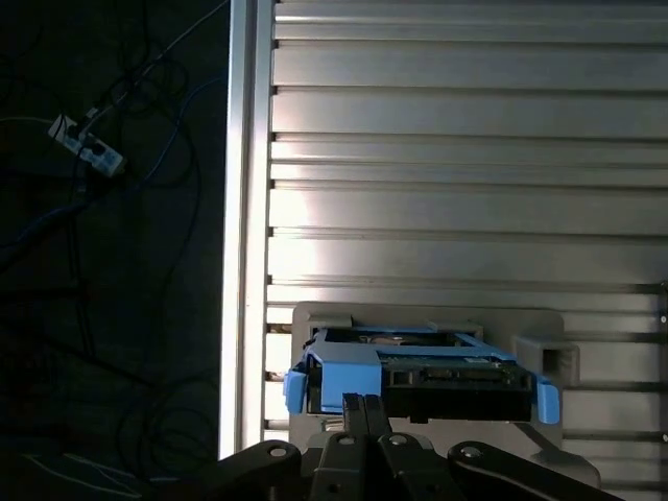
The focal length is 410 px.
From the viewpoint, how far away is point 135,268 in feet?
3.844

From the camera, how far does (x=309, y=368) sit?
19.2 cm

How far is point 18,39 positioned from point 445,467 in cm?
159.1

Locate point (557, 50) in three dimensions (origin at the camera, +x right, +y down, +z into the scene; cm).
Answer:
(18.6, -17.1, 33.9)

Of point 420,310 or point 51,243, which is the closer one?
point 420,310

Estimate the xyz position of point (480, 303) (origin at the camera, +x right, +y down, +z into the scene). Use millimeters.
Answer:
(120, 39, 336)

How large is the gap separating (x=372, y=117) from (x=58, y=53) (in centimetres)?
127.4

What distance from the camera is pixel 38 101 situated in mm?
1182

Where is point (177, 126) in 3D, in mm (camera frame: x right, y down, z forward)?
(-449, -372, 1180)

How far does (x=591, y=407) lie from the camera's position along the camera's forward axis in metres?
0.331

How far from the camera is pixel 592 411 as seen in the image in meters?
0.331

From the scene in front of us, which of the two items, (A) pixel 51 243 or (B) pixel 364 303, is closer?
(B) pixel 364 303

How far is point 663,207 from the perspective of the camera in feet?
1.095

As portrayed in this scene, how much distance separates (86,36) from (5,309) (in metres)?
0.826

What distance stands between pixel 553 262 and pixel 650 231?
8.3 cm

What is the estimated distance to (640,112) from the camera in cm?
33.6

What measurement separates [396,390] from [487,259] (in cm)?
19.2

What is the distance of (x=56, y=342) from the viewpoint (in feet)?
3.641

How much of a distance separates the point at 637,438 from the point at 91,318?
126.1 centimetres

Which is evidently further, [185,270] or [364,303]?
[185,270]

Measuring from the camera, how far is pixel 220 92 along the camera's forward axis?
3.870 feet
